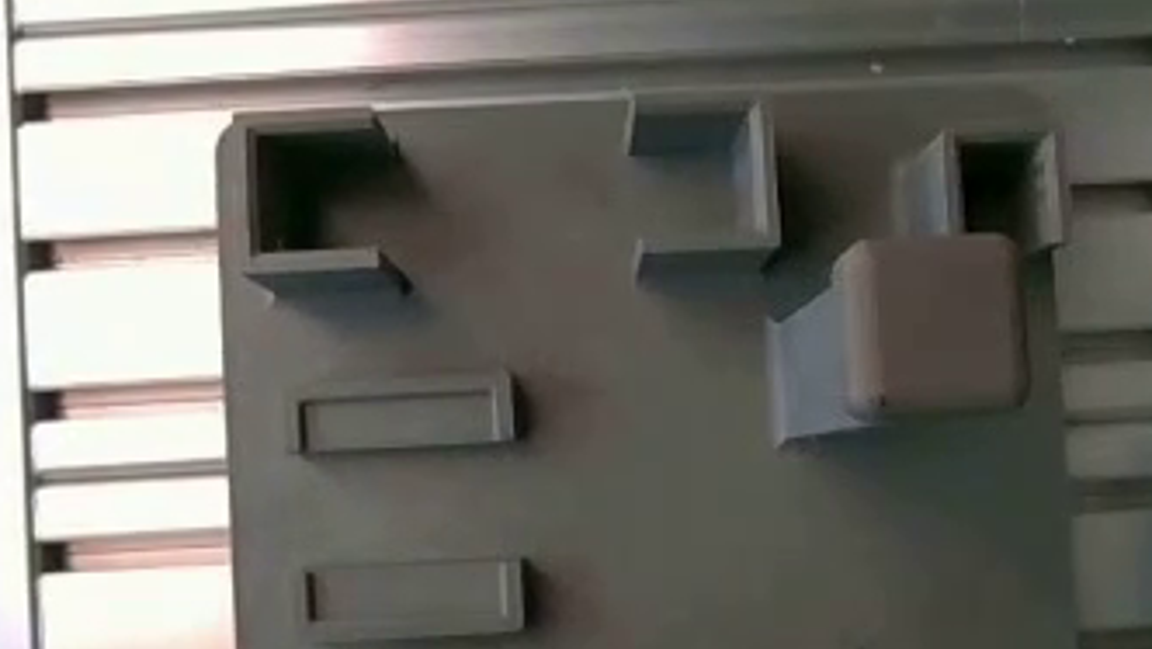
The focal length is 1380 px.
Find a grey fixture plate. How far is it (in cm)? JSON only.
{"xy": [612, 529], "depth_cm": 35.5}
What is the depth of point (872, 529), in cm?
35.7
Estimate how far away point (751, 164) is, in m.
0.327
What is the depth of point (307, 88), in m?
0.365
